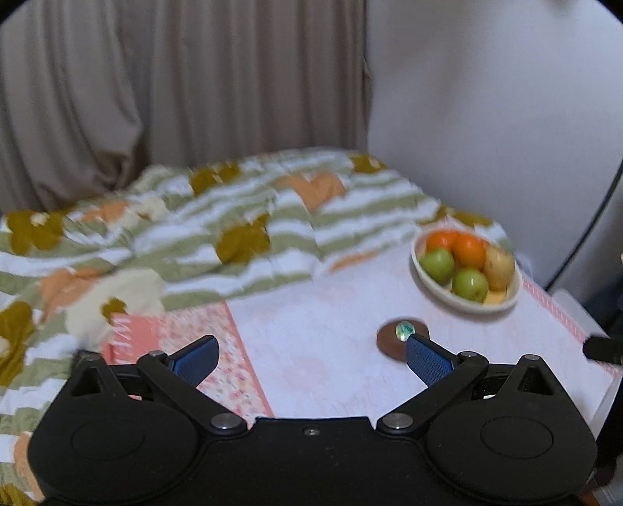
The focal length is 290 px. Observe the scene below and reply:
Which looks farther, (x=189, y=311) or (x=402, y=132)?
(x=402, y=132)

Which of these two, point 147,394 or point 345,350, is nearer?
point 147,394

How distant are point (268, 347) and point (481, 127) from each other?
39.40 inches

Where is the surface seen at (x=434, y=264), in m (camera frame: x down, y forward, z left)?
(-0.010, 0.382, -0.170)

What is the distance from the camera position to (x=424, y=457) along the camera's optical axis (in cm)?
4.9

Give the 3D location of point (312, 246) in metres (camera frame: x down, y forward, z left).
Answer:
(-0.063, 0.742, -0.002)

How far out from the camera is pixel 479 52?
655mm

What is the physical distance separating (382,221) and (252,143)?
82.4 cm

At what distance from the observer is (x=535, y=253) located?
30.85 inches

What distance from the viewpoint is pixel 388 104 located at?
1.17 m

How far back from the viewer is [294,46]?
103.2 cm

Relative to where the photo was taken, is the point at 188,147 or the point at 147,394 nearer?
the point at 147,394

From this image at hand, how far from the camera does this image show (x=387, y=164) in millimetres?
1342

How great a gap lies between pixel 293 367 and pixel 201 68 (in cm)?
124.7

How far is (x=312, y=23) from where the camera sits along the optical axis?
0.98m

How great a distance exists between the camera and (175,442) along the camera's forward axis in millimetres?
50

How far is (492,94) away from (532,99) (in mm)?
159
